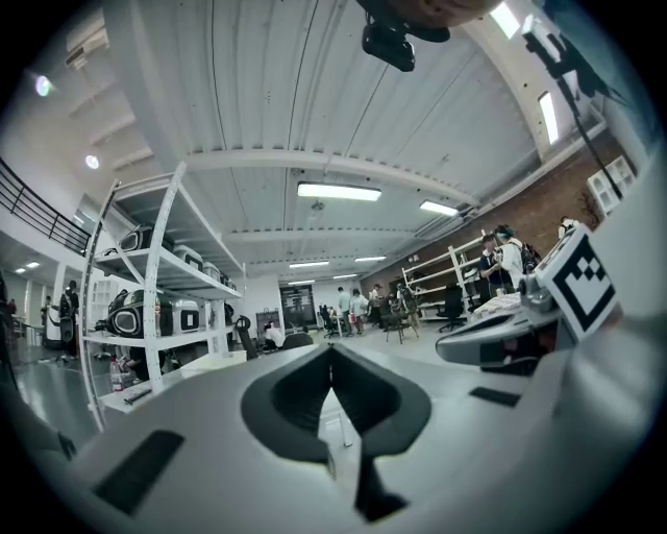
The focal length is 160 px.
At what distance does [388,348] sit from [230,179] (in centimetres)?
400.8

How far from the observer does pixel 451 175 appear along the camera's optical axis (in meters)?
2.220

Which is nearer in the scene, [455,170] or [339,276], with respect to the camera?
[455,170]

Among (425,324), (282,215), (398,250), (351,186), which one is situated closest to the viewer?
(351,186)

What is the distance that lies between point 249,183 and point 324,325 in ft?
16.272

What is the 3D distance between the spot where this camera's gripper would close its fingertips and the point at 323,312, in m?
5.488

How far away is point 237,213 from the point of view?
93.88 inches

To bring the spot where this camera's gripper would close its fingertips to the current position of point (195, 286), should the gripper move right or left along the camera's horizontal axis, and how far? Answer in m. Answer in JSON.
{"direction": "left", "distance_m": 1.290}

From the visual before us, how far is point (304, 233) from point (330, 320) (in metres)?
3.317

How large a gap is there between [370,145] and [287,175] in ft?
3.763

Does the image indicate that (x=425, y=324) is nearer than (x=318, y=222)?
No

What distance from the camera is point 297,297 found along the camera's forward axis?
560.6cm

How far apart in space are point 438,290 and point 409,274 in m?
1.114

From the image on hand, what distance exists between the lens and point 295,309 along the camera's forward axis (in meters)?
5.439

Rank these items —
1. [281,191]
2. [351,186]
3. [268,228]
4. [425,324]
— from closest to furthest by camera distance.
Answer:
[351,186], [281,191], [268,228], [425,324]

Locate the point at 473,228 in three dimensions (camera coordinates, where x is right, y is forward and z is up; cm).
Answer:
(370.4, 326.8, 100.6)

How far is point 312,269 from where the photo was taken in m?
5.442

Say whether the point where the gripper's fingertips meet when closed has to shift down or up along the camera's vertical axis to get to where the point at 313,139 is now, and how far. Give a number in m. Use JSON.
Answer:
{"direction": "up", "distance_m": 1.486}

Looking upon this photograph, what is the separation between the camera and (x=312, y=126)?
1.319m

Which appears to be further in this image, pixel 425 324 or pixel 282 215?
pixel 425 324

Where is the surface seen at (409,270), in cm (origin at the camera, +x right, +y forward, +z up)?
(248.7, 483.7, -11.6)

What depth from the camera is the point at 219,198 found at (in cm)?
195.7

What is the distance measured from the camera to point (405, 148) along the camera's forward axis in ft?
5.562

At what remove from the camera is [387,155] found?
181.1 centimetres

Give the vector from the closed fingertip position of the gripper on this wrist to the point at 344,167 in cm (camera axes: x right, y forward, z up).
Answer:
(13.3, 160.1, 125.7)

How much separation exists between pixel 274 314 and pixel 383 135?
5.514m

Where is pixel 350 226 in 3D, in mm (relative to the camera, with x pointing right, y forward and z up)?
(426, 3659, 958)
